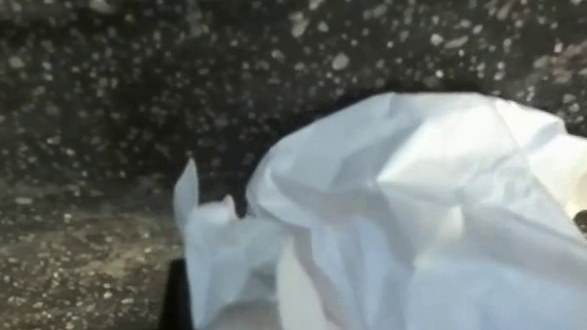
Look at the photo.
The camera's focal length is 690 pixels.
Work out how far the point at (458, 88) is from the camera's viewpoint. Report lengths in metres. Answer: Somewhere near 0.151 metres.
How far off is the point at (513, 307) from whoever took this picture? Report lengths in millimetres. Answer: Roughly 138 millimetres.
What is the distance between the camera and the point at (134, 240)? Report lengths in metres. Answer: Its depth is about 0.184 metres.
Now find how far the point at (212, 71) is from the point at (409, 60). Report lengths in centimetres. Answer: Close to 4.0 centimetres.
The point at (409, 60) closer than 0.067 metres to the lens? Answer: No
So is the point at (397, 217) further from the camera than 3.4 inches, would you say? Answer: Yes
